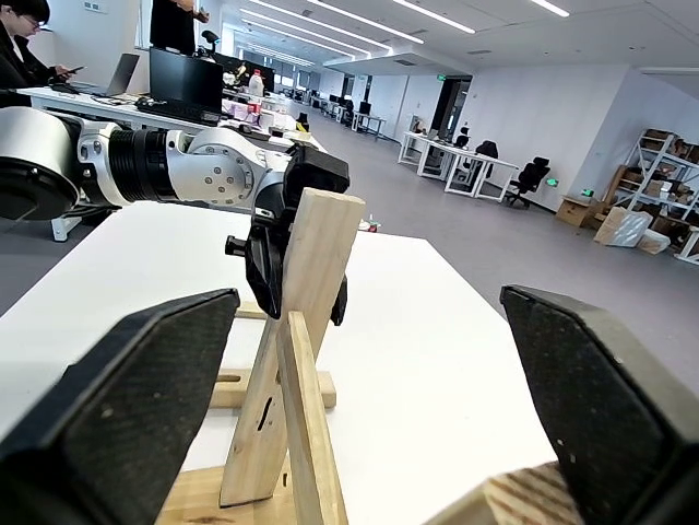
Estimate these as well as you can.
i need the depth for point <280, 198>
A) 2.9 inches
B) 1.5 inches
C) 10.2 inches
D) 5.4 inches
C) 10.2 inches
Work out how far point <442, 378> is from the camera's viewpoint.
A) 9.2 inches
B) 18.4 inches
B) 18.4 inches
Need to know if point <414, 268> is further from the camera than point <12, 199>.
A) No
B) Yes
B) Yes
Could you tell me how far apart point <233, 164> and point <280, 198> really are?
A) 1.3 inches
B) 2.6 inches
B) 2.6 inches
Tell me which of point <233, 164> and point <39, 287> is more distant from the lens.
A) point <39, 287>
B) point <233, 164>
A) point <39, 287>
